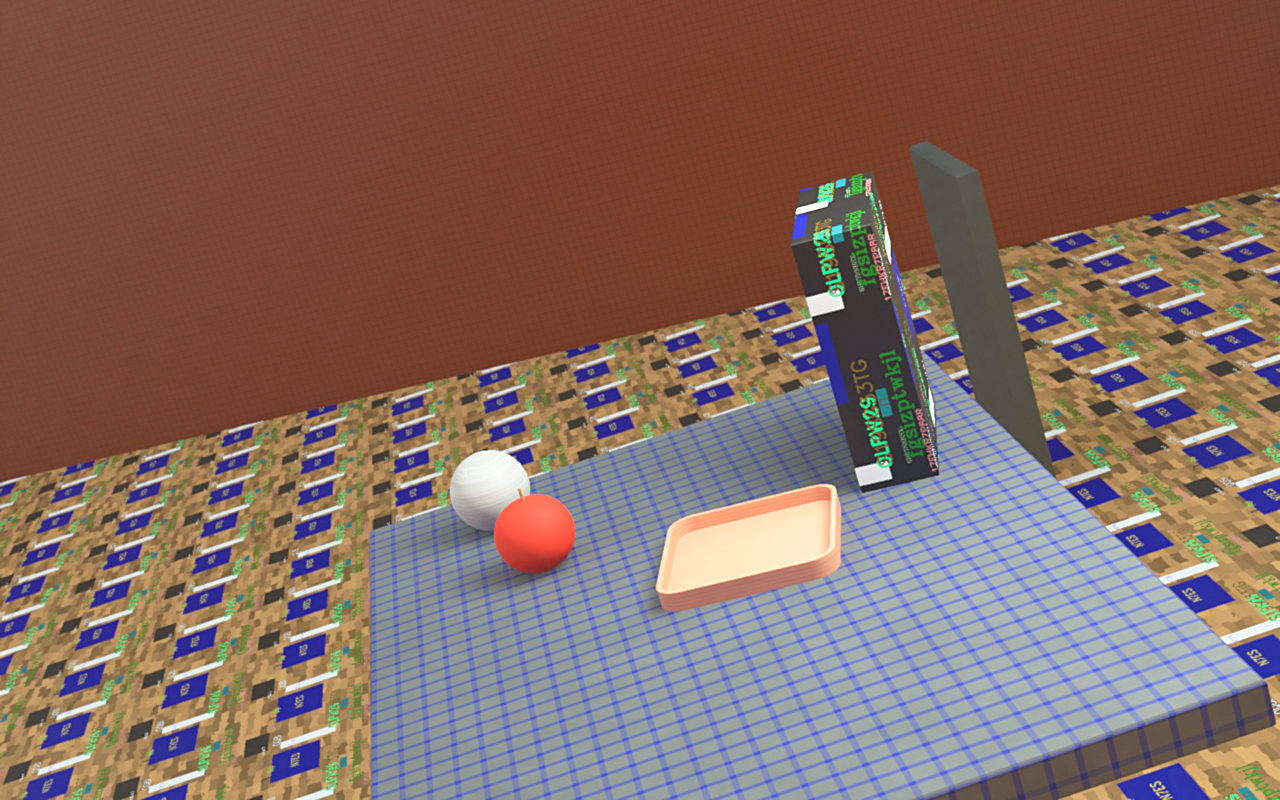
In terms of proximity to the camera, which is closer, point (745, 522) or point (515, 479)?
point (745, 522)

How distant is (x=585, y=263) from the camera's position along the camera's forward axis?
4.462 meters

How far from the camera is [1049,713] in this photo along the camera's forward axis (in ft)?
3.792

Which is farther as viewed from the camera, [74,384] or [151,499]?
[74,384]

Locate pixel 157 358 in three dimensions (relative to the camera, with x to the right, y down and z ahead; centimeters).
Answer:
(-112.3, -9.7, 474.3)

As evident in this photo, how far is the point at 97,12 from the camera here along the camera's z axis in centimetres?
445.9

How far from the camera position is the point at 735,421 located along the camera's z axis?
70.09 inches

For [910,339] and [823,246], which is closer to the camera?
[823,246]

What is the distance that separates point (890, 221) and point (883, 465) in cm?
282.5

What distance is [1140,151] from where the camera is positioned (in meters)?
4.152

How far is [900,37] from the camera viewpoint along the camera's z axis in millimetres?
4158

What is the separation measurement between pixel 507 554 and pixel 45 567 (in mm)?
2864

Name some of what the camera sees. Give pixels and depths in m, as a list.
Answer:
- tray (751, 548): 1.498 m

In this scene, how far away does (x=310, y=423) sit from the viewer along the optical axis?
4613mm

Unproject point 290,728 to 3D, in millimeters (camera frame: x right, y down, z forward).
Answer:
(-526, 494, 3066)

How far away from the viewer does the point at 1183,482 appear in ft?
9.643

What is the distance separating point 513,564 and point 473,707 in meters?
0.197

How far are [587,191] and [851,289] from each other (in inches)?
116.15
